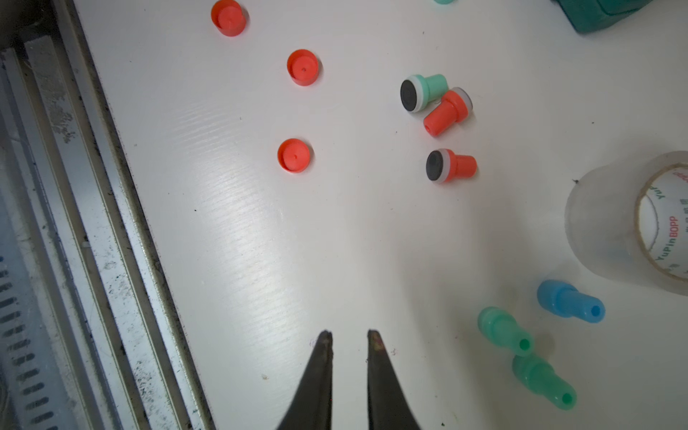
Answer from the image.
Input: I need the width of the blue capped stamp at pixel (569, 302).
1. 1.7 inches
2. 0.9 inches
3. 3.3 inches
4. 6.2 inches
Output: 2
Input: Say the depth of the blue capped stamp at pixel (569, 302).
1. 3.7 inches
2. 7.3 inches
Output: 2
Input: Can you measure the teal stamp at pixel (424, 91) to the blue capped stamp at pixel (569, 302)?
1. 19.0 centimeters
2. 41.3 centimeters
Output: 1
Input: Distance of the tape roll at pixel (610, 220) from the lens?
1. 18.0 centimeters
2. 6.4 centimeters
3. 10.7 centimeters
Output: 1
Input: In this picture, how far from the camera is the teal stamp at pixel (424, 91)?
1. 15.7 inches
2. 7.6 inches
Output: 2
